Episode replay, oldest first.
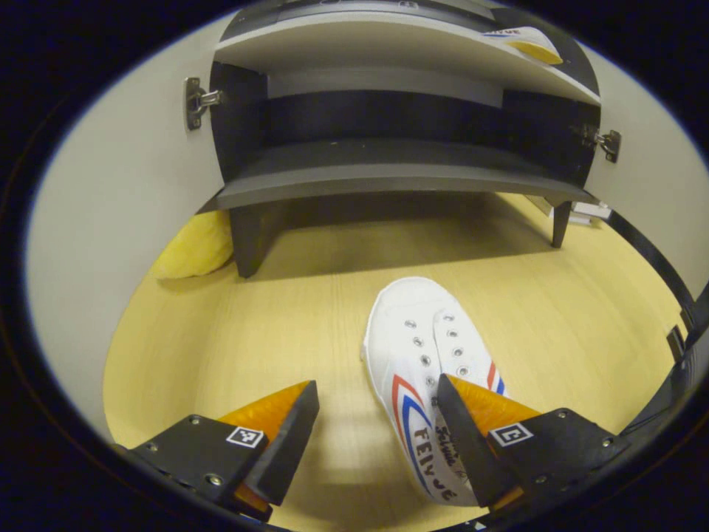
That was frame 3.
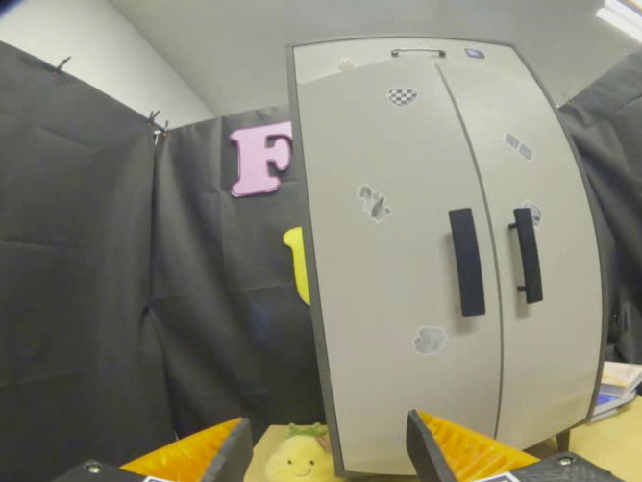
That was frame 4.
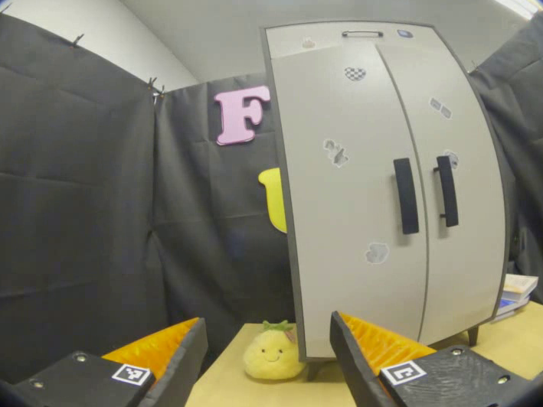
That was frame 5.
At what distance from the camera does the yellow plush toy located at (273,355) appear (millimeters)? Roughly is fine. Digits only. 616
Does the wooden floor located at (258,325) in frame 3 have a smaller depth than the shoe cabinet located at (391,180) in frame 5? yes
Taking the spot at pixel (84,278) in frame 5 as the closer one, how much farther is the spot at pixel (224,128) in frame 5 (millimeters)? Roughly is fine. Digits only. 603
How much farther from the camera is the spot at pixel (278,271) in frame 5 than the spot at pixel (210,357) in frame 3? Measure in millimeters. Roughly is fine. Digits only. 986
